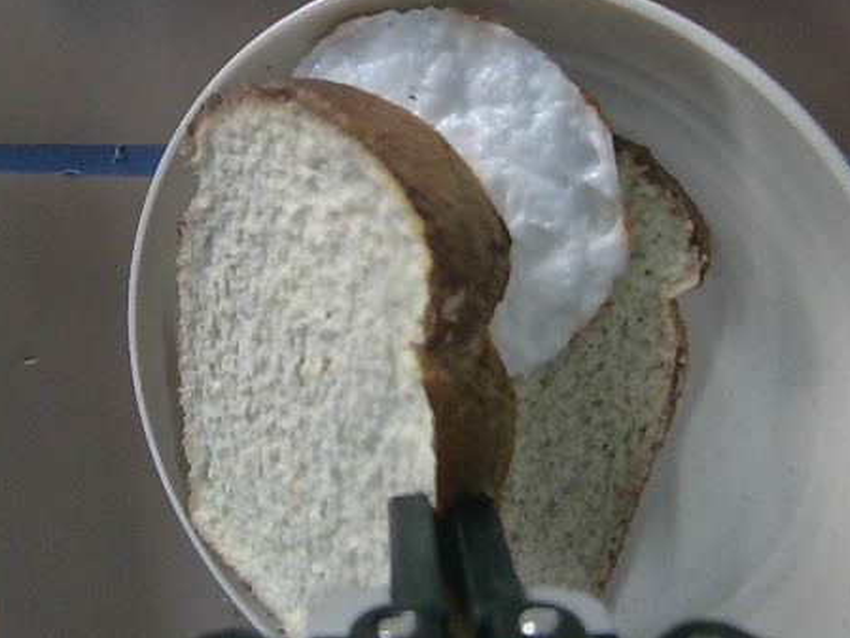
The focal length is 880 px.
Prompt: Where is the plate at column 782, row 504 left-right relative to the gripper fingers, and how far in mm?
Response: 80 right

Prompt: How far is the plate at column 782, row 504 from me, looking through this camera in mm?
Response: 199

